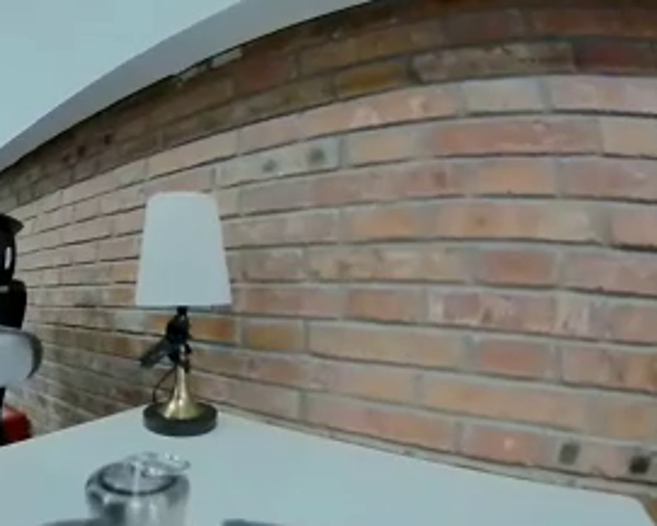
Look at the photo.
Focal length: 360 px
[request] Determine the additional camera distance of the spot at pixel (255, 410) over the spot at pixel (175, 408). Answer in centimeters. Return JSON.
[reply] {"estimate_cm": 10.5}
[request] Identify the one closer to the camera: the spot at pixel (229, 185) or the spot at pixel (406, 153). Return JSON.
[reply] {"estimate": "spot at pixel (406, 153)"}
[request] How far back from the lens is the spot at pixel (258, 515)? Answer in centimeters. Return JSON.
[reply] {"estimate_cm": 33.9}
[request] Give the 3D distance separating the spot at pixel (229, 185) and the spot at pixel (406, 153). Answer in centimeters. Return JSON.
[reply] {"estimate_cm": 31.5}
[request] Depth estimate for the spot at pixel (129, 144), please. Answer in centimeters. Return JSON.
[reply] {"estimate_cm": 80.0}
[request] Range to the spot at pixel (427, 149)? Answer in centimeters. Return JSON.
[reply] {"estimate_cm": 59.1}
[request] Determine the distance from the spot at pixel (175, 408) to the spot at pixel (255, 410). Answer in centimeters. Return JSON.
[reply] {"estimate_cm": 16.0}
